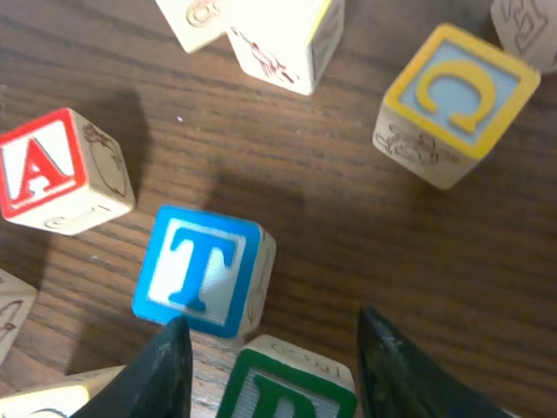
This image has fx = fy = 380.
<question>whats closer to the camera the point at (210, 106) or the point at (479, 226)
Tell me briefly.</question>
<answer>The point at (479, 226).</answer>
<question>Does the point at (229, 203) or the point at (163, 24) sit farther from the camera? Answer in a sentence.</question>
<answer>The point at (163, 24) is further away.</answer>
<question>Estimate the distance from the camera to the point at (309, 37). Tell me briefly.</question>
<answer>11.0 cm.</answer>
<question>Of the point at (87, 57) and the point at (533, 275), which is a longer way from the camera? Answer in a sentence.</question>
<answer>The point at (87, 57) is deeper.</answer>
